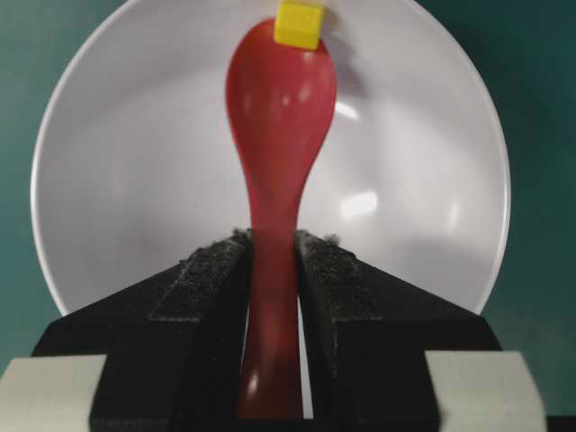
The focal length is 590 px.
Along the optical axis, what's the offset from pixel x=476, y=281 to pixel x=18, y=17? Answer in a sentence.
The offset in depth of pixel x=18, y=17 relative to pixel x=476, y=281 is 0.059 meters.

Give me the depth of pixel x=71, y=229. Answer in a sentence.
Seen from the camera, pixel x=71, y=229 lies at a depth of 0.206 meters.

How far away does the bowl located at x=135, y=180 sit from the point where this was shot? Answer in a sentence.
In camera coordinates, the bowl located at x=135, y=180 has a depth of 0.222 meters.

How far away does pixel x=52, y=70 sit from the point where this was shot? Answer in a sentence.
From the viewpoint of this photo, pixel x=52, y=70 is 0.252 meters away.

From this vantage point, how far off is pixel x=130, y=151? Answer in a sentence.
Pixel x=130, y=151 has a depth from the camera of 0.213 meters.

